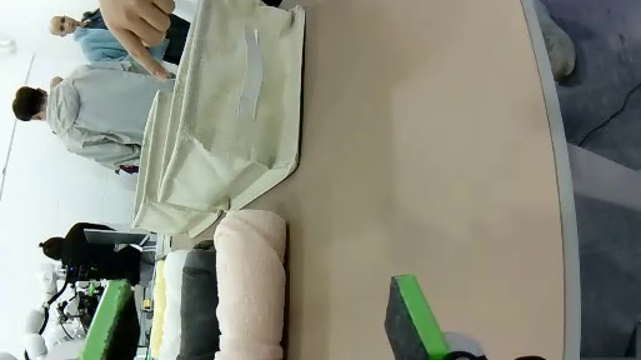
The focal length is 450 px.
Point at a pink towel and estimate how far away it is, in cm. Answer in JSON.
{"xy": [246, 309], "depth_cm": 42.7}
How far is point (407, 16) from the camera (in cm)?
33.4
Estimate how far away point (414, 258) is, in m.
0.29
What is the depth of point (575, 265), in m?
0.18
